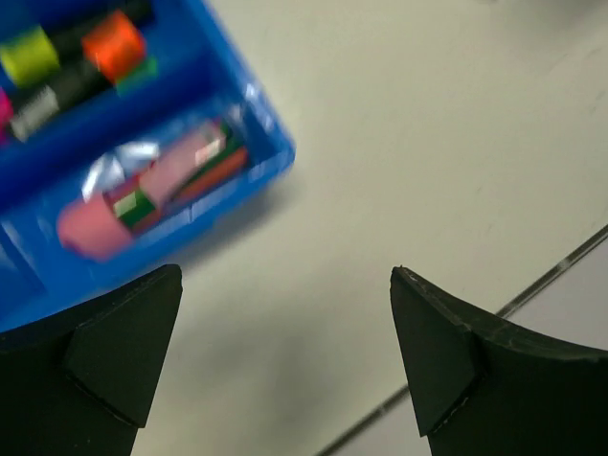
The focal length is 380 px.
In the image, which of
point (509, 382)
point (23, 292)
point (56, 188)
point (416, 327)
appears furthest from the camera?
point (56, 188)

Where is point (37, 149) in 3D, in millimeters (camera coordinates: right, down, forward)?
(-161, -47, 223)

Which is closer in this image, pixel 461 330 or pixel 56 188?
pixel 461 330

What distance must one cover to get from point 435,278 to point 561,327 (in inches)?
5.35

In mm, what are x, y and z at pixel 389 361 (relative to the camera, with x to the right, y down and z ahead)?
(72, 113, 317)

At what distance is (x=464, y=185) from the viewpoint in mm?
330

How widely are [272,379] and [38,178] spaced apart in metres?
0.225

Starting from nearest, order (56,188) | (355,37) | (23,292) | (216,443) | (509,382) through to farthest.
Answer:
1. (509,382)
2. (23,292)
3. (56,188)
4. (216,443)
5. (355,37)

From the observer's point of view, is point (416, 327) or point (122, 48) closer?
point (416, 327)

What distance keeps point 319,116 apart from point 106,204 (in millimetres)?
172

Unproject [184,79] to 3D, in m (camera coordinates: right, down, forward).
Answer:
(-0.079, -0.098, 0.246)

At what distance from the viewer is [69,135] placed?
0.228 metres

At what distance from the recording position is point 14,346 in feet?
0.224

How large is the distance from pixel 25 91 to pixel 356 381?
0.323 meters

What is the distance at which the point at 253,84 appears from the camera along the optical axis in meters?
0.212

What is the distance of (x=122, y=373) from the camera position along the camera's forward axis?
0.329 feet

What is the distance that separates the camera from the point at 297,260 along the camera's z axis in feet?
0.990

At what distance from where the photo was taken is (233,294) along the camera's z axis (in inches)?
11.49

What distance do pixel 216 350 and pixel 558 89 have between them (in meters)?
0.381

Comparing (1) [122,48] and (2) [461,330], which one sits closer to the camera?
(2) [461,330]

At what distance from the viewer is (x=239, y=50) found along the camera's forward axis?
0.962 ft

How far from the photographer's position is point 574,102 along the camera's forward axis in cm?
35.2

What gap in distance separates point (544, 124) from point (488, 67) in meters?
0.074
